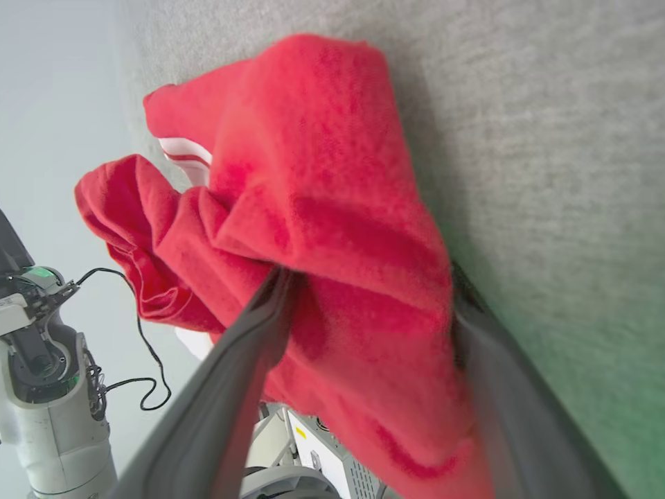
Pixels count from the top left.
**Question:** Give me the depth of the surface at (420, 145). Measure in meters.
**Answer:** 0.086 meters, roughly.

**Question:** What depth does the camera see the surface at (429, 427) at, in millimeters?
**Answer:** Maybe 84 millimeters.

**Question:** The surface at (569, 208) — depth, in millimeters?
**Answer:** 61 millimeters from the camera.

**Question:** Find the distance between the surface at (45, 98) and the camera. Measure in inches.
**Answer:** Somewhere near 25.4 inches.

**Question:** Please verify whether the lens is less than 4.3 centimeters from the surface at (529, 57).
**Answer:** No

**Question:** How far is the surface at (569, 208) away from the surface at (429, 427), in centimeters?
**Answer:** Roughly 6.2 centimeters in a straight line.

